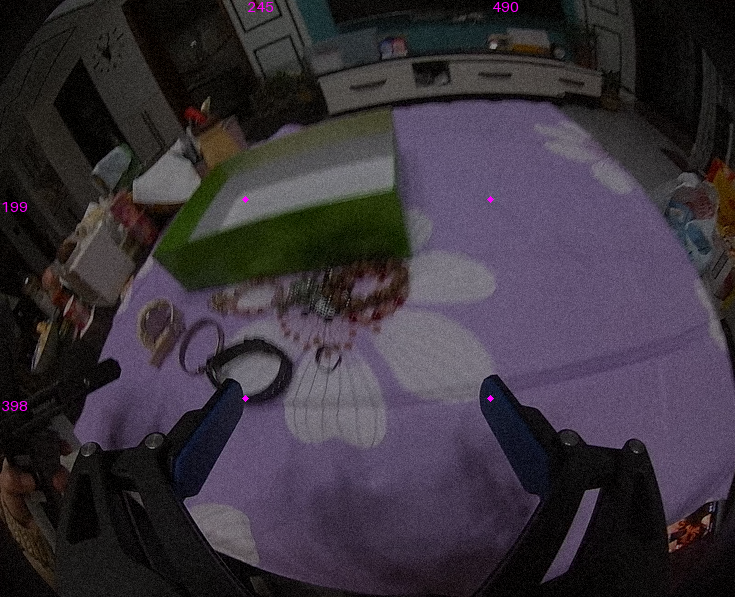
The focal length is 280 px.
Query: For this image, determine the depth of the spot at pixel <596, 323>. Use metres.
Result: 0.162
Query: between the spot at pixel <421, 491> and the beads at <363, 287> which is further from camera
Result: beads at <363, 287>
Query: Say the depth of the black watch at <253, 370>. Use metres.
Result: 0.220
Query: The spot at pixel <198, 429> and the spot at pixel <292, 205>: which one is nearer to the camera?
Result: spot at pixel <198, 429>
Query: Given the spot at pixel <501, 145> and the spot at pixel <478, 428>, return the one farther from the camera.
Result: spot at pixel <501, 145>
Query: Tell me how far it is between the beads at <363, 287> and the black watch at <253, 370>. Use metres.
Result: 0.118
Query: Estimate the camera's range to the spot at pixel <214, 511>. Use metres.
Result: 0.151
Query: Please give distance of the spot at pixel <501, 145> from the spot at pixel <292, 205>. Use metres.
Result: 0.304
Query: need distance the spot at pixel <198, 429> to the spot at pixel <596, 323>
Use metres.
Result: 0.249
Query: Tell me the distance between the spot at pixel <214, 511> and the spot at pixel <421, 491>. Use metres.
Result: 0.161
